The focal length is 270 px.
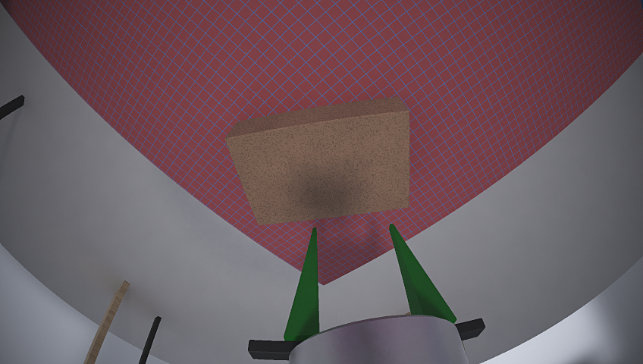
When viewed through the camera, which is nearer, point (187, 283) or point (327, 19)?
point (327, 19)

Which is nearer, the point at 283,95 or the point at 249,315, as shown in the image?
the point at 283,95

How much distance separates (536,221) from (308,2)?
1723mm

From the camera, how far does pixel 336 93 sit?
19.6cm

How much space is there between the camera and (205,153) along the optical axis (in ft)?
0.739

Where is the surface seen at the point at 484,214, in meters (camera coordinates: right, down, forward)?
(0.826, 0.164, 1.216)

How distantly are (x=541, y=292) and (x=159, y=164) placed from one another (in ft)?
9.296

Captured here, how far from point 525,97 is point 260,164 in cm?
23.2

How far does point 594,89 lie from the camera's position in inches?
6.69

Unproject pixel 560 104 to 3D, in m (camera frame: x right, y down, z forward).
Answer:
(0.231, -0.075, 0.185)

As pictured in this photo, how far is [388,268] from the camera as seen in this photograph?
1.443 meters

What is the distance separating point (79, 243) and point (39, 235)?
2.302 ft

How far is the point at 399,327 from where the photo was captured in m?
0.073

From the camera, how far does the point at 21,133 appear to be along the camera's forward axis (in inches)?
37.04

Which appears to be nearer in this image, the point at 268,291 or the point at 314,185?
the point at 314,185

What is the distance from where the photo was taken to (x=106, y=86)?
185 millimetres

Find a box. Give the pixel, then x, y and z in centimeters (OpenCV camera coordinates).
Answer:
[324, 161], at (0.2, -1.5, 19.1)

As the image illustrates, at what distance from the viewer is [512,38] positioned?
0.524 feet
